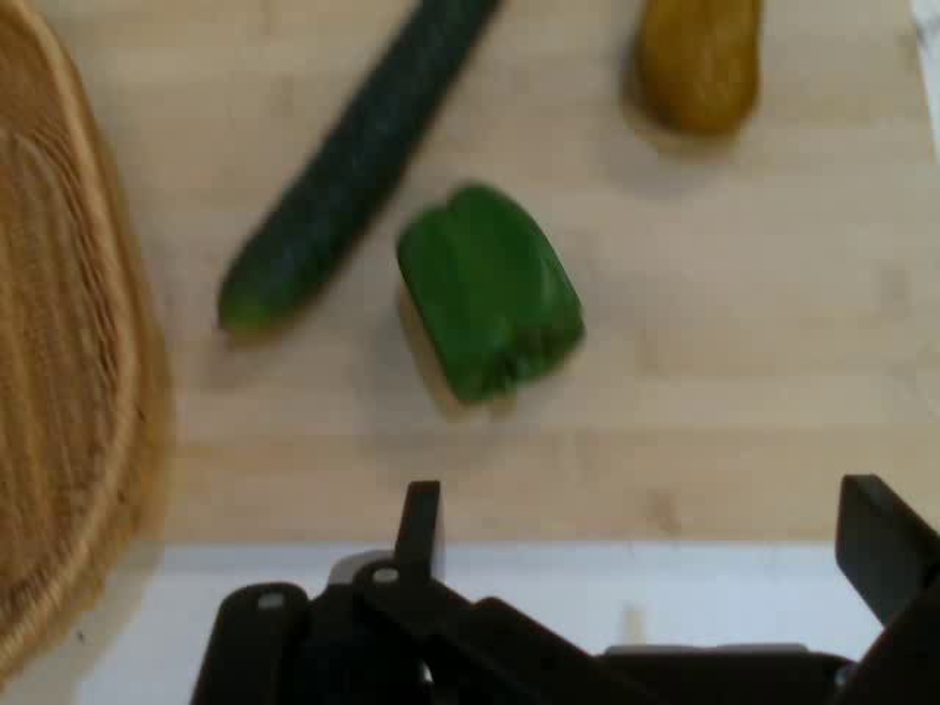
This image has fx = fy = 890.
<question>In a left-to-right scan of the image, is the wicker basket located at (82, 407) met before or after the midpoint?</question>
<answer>before</answer>
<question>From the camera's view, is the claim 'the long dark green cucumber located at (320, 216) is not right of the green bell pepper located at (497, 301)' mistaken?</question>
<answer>no</answer>
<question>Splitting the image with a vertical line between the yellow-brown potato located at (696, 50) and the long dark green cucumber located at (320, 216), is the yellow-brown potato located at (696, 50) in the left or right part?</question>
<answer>right</answer>
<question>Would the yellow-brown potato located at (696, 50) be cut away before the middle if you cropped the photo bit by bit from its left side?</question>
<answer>no</answer>
